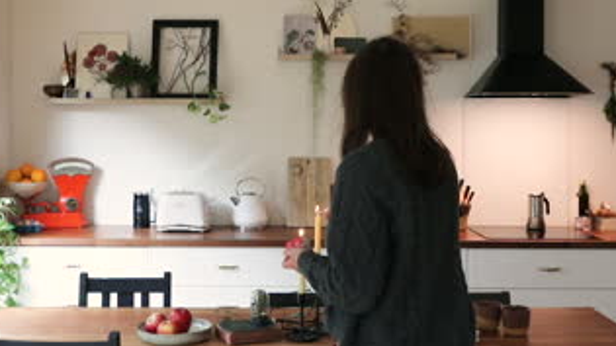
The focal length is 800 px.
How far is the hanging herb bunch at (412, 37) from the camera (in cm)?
435.2
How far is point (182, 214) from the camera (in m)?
4.16
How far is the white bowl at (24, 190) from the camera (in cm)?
422.7
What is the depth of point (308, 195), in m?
4.36
